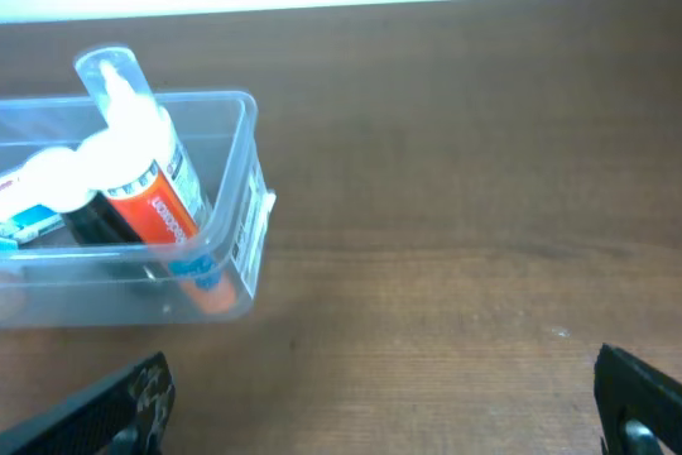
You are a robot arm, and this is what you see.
### What's the depth of the container near x=76, y=295 in this frame, in cm? Just the number.
23.9

### how much to nudge the hand left or right for the container near x=76, y=295
Answer in cm. Just the number. Use signs: + is right.
-17.2

